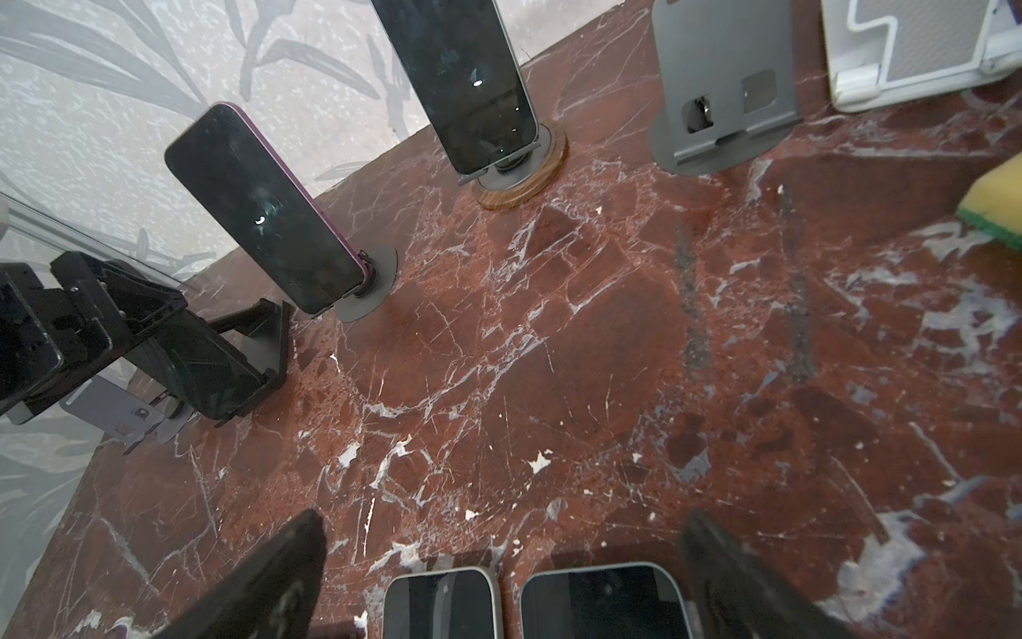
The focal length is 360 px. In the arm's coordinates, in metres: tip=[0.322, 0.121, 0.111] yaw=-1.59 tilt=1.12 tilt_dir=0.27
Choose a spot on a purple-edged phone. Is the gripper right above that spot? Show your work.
Purple-edged phone: pixel (260, 211)
Where the gripper would land: (604, 545)
Error right in the image ~ -0.196 m
Error up in the image ~ 0.208 m
Image right, in the arm's axes = (cos(yaw), sin(yaw)) = (cos(-1.59), sin(-1.59)) = (-0.019, -1.000)
Image up, in the arm's axes = (-sin(yaw), cos(yaw)) = (1.000, -0.019)
Move = error right * image right + error up * image up = -0.196 * (-0.019, -1.000) + 0.208 * (1.000, -0.019) = (0.212, 0.192) m
New position = tip + move = (0.322, 0.121) + (0.212, 0.192) = (0.534, 0.313) m
Length of the move = sqrt(0.212**2 + 0.192**2) = 0.286 m
Lined up (within 0.02 m)? 0.286 >= 0.02, so no
